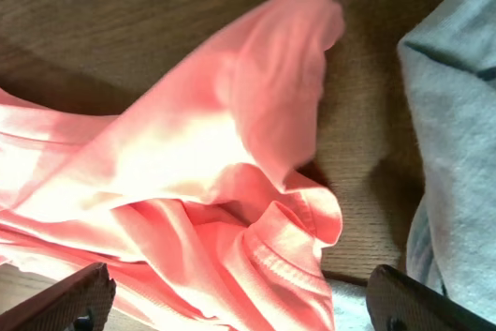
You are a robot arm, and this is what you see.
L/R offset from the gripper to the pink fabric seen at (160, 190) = 4.1 centimetres to the left
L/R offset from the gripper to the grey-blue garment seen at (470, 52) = 6.4 centimetres to the right
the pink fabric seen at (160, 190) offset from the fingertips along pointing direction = 6.4 centimetres
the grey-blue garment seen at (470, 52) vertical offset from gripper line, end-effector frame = 6.6 centimetres up
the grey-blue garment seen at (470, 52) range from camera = 8.3 centimetres
